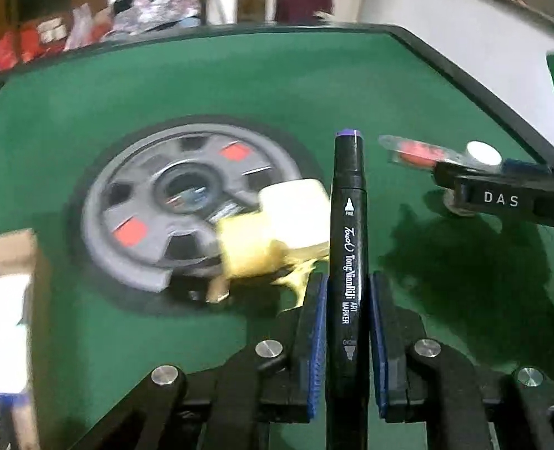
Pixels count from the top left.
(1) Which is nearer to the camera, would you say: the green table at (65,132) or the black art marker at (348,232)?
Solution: Going with the black art marker.
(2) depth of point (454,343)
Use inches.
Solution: Maybe 8.1 inches.
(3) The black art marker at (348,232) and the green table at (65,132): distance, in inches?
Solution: Roughly 15.6 inches.
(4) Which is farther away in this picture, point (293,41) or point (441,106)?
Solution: Point (293,41) is deeper.
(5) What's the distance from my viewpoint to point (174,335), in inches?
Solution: Depth: 8.4 inches.
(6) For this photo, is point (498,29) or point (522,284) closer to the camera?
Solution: It looks like point (522,284) is nearer.
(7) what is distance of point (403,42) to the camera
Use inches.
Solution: About 22.7 inches from the camera.
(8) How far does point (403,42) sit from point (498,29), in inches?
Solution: The distance is about 27.9 inches.
